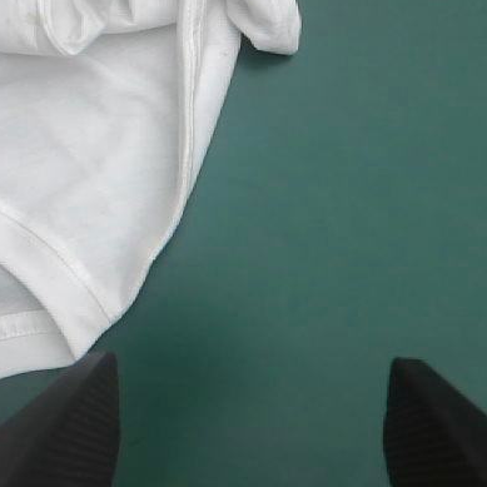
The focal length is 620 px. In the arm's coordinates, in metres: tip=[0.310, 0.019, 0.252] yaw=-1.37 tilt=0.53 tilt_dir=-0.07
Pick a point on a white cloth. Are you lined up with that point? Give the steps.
White cloth: pixel (35, 104)
Going straight down, the gripper lands at: (190, 357)
Error right in the picture ≈ -0.075 m
Error up in the picture ≈ 0.114 m
Picture right, in the arm's axes = (cos(yaw), sin(yaw)) = (cos(-1.37), sin(-1.37)) = (0.199, -0.980)
Picture up, in the arm's axes = (-sin(yaw), cos(yaw)) = (0.980, 0.199)
Move = error right × picture right + error up × picture up = -0.075 × (0.199, -0.980) + 0.114 × (0.980, 0.199) = (0.097, 0.096) m
Target = tip + move = (0.310, 0.019) + (0.097, 0.096) = (0.407, 0.115) m
Length of the move = √(0.097² + 0.096²) = 0.136 m
Lined up (within 0.02 m)? 0.136 ≥ 0.02, so no
